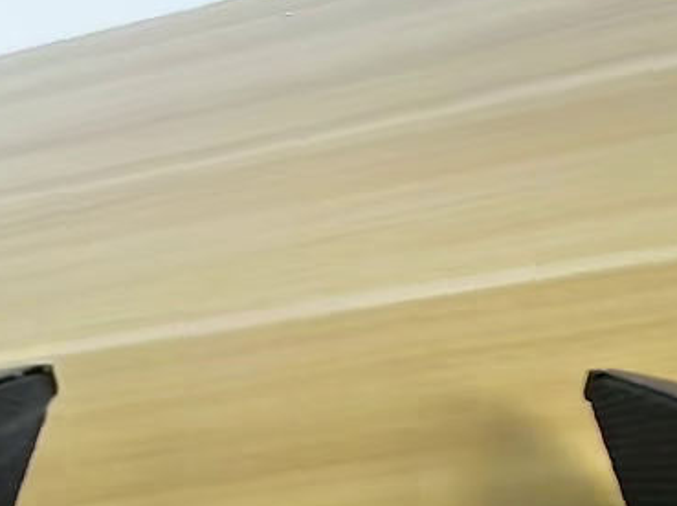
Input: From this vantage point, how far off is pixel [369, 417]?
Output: 4.8 inches.
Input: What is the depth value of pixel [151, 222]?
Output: 8.6 inches.
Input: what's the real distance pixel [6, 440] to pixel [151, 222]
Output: 5.8 inches.
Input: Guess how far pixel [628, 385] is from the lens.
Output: 3.4 inches.
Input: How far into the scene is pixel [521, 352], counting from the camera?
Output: 5.1 inches.
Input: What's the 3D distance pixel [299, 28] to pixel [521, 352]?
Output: 13.4 inches.
